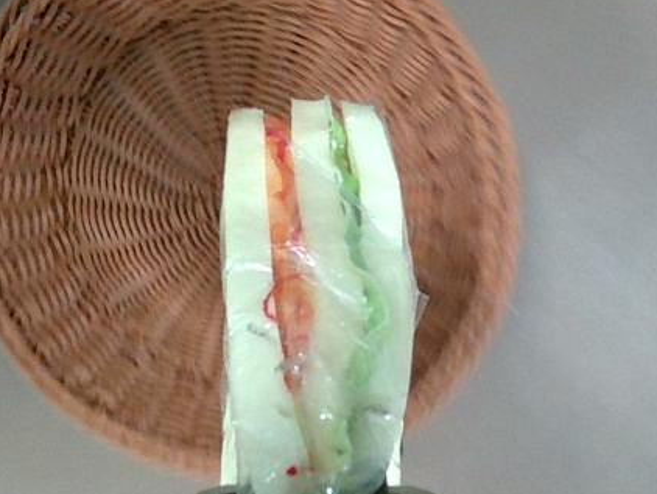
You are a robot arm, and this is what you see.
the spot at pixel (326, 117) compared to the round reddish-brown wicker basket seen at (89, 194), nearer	the spot at pixel (326, 117)
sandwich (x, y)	(313, 304)
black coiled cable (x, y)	black coiled cable not visible
